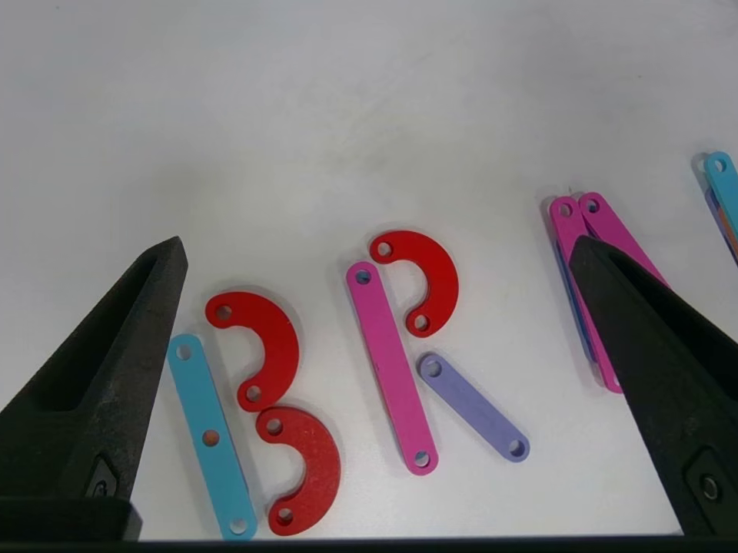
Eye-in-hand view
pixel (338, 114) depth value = 321 millimetres.
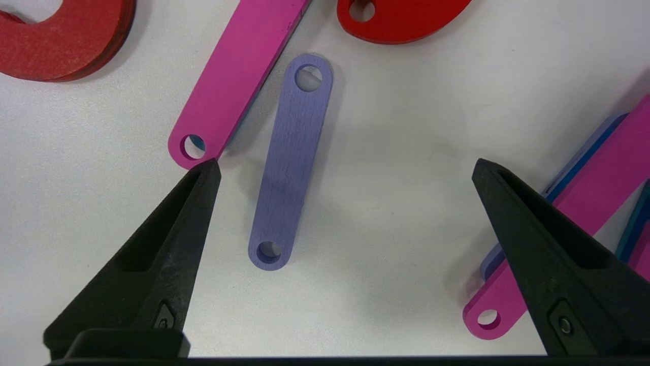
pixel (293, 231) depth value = 136 millimetres.
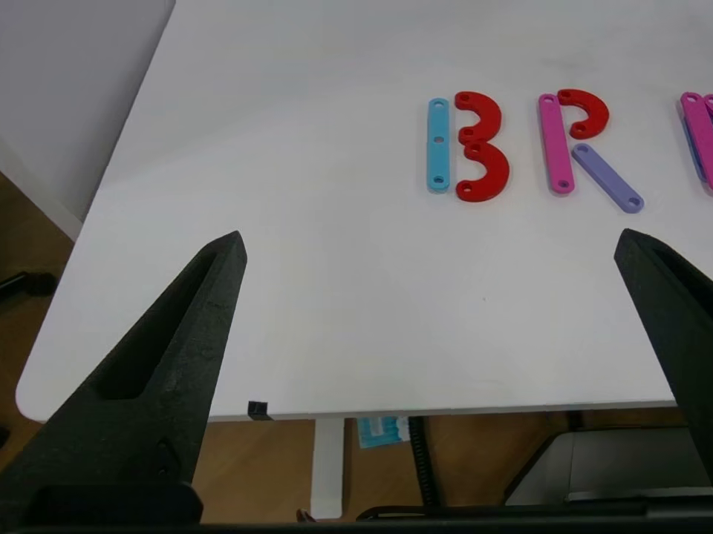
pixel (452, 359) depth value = 342 millimetres.
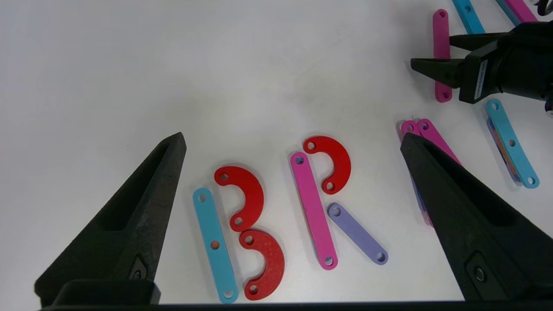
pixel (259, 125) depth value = 322 millimetres.
